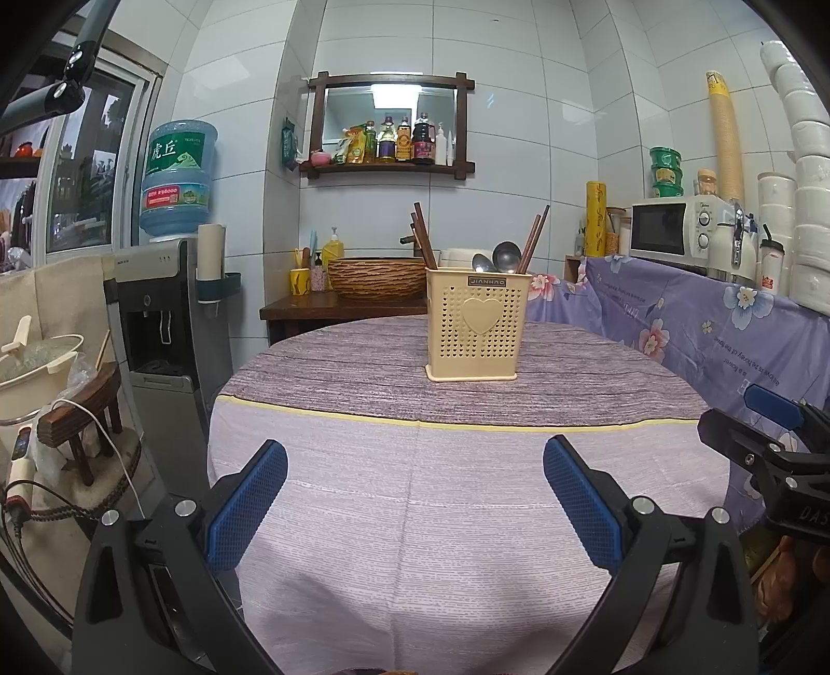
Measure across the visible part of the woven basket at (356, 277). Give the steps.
Actual size ≈ 13.8 cm
Opposite edges: (376, 258), (376, 300)
Size in the image = 300 - 258 = 42 px
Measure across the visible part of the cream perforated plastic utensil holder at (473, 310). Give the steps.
Actual size ≈ 13.4 cm
Opposite edges: (428, 324), (523, 325)
Size in the image = √((523 - 428)² + (325 - 324)²) = 95 px
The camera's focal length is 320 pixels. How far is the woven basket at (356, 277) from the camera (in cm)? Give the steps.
Distance from the camera = focal length · actual size / size in the image = 320 · 13.8 / 42 = 105.1 cm
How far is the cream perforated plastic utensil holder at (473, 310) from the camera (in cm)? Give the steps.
Distance from the camera = focal length · actual size / size in the image = 320 · 13.4 / 95 = 45.1 cm
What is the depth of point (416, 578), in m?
0.159
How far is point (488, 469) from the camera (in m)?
0.265
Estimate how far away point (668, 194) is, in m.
0.819
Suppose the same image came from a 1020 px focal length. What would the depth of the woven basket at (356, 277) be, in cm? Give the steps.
Distance from the camera = focal length · actual size / size in the image = 1020 · 13.8 / 42 = 335.1 cm
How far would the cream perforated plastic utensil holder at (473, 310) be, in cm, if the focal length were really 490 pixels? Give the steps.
Distance from the camera = focal length · actual size / size in the image = 490 · 13.4 / 95 = 69.1 cm
